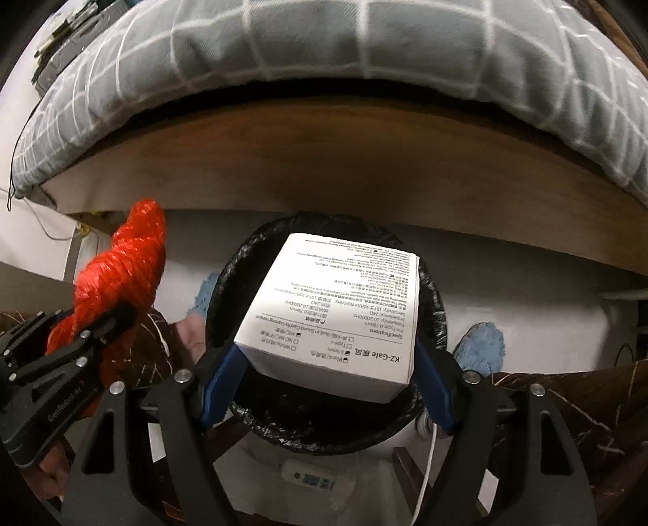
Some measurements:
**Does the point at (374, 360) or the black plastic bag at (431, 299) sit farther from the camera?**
the black plastic bag at (431, 299)

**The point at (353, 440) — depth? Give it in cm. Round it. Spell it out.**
twenty-three centimetres

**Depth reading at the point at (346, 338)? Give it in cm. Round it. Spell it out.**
nine centimetres

